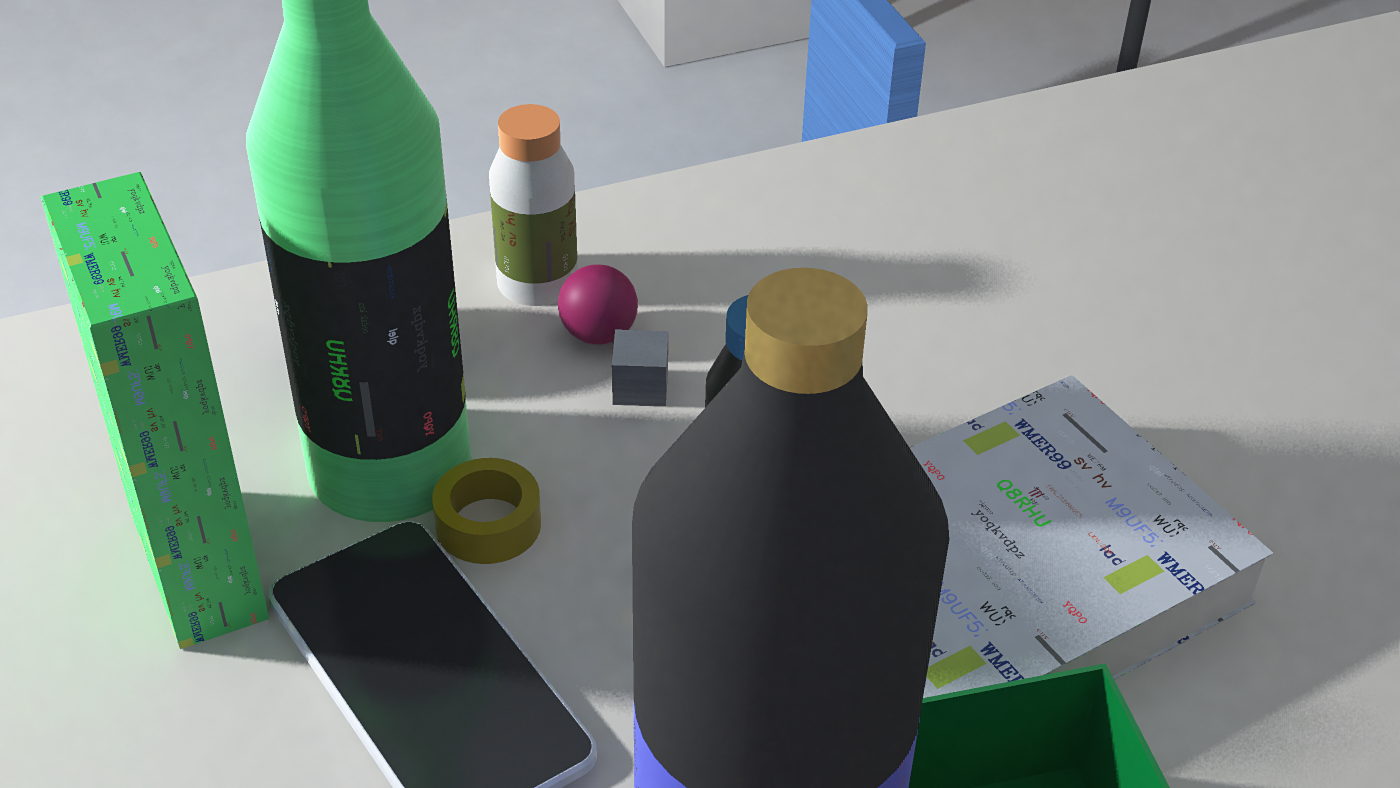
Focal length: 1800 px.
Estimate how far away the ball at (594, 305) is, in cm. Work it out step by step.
Physical span ~ 3.9 cm
Endpoints: (565, 327), (628, 280)
Span in pixels = sqrt((628 - 565)**2 + (327 - 280)**2) = 79 px
Distance from the camera = focal length * physical span / span in pixels = 1800 * 3.9 / 79 = 88.9 cm
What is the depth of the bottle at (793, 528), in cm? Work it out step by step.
Physical span ~ 8.6 cm
Endpoints: (632, 528), (948, 528)
Span in pixels = 948 - 632 = 316 px
Distance from the camera = focal length * physical span / span in pixels = 1800 * 8.6 / 316 = 49.0 cm
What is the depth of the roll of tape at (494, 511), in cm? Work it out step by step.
Physical span ~ 4.7 cm
Endpoints: (433, 511), (540, 511)
Span in pixels = 540 - 433 = 107 px
Distance from the camera = focal length * physical span / span in pixels = 1800 * 4.7 / 107 = 79.1 cm
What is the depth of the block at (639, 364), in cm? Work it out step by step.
Physical span ~ 3.6 cm
Endpoints: (639, 330), (639, 405)
Span in pixels = 405 - 330 = 75 px
Distance from the camera = focal length * physical span / span in pixels = 1800 * 3.6 / 75 = 86.4 cm
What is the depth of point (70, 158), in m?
2.467
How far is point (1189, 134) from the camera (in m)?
1.048
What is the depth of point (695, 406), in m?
0.871
